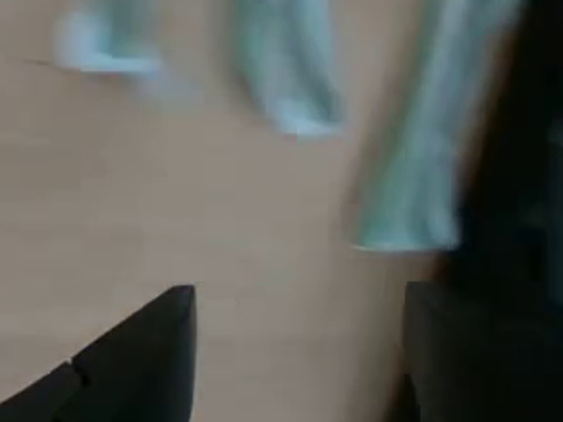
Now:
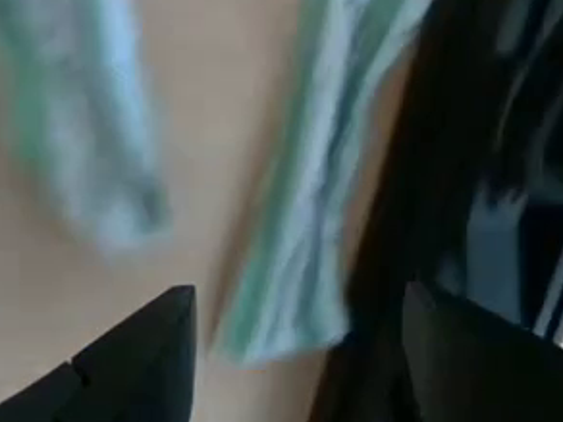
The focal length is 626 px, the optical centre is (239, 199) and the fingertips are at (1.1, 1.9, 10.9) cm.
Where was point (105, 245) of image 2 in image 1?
[290, 133]
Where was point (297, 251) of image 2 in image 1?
[415, 168]
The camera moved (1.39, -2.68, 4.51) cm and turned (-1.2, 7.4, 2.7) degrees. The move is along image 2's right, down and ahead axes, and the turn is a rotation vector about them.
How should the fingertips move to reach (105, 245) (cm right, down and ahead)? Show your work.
In image 1: (290, 133)
Lens distortion: small
Without the rotation = (290, 133) rotated by (1.2, -7.4, -2.7) degrees = (206, 119)
Parallax in y = 119 - 245 = -126 px
Pixels from centre = 119 - 199 = -80 px
Depth = (focal length * move down - pixels from centre * move ahead) / parallax = (626 * (-2.68) - (-80) * 4.51) / (-126) = (-1677.68 - (-360.8)) / (-126) = -1316.88 / (-126) = 10.5 cm
Right of the camera = (x - centre x) * depth / focal length = (105 - 239) * 10.5 / 626 = -2.2 cm
Down from the camera = (y - centre y) * depth / focal length = (245 - 199) * 10.5 / 626 = 0.8 cm
From the fingertips = (right, down, depth) - fingertips = (-2.2, 0.8, 10.5) - (1.1, 1.9, 10.9) = (-3.3, -1.1, -0.4) cm
If I closed now, would that point be between the fingertips? maybe
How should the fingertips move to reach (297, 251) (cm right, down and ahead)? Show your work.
In image 1: (415, 168)
Lens distortion: small
Without the rotation = (415, 168) rotated by (1.2, -7.4, -2.7) degrees = (329, 150)
Parallax in y = 150 - 251 = -101 px
Pixels from centre = 150 - 199 = -49 px
Depth = (focal length * move down - pixels from centre * move ahead) / parallax = (626 * (-2.68) - (-49) * 4.51) / (-101) = (-1677.68 - (-220.99)) / (-101) = -1456.69 / (-101) = 14.4 cm
Right of the camera = (x - centre x) * depth / focal length = (297 - 239) * 14.4 / 626 = 1.3 cm
Down from the camera = (y - centre y) * depth / focal length = (251 - 199) * 14.4 / 626 = 1.2 cm
From the fingertips = (right, down, depth) - fingertips = (1.3, 1.2, 14.4) - (1.1, 1.9, 10.9) = (0.2, -0.7, 3.5) cm
If I closed now, would that point be between the fingertips? no
